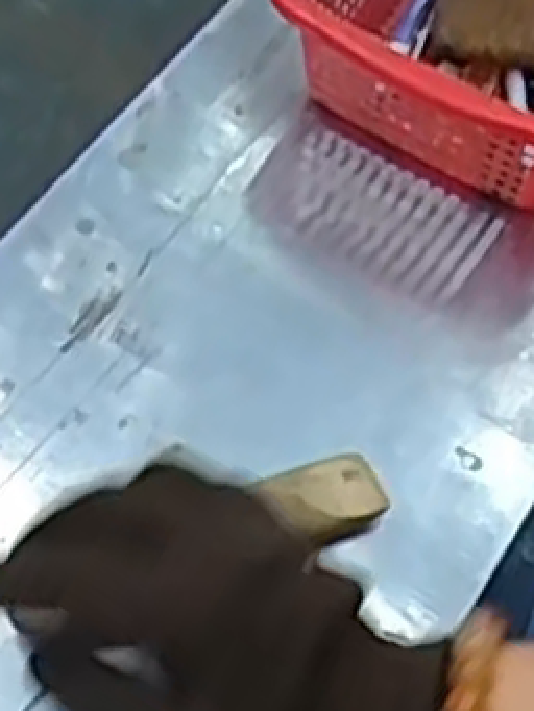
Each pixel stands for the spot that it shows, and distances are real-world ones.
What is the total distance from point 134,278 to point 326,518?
128 millimetres

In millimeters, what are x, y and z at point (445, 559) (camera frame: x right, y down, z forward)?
(64, 74, 476)

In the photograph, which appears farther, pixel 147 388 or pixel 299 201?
pixel 299 201

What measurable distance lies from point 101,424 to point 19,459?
0.032 m

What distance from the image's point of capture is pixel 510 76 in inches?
22.75

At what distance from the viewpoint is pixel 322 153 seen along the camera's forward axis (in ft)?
1.860

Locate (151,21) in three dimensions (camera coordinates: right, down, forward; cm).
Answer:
(-5.2, -14.7, 61.0)

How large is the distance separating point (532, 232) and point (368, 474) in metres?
0.151

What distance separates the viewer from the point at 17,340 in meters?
0.499

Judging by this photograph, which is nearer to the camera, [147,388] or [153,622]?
[153,622]

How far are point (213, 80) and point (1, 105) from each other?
9.4 centimetres

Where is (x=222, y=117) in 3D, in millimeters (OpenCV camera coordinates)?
(-19, -99, 570)

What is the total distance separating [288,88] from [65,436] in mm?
187

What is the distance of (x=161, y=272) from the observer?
1.704 feet

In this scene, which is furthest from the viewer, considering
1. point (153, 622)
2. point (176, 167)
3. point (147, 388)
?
point (176, 167)

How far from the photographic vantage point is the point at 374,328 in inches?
20.27

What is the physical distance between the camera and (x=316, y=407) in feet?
1.612

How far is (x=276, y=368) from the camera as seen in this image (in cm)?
49.5

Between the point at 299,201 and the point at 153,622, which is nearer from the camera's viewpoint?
the point at 153,622

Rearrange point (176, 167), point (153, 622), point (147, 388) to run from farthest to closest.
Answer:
point (176, 167) > point (147, 388) > point (153, 622)

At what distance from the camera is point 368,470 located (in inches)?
18.51

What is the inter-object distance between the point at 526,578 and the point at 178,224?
7.75 inches

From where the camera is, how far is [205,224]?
0.536 m
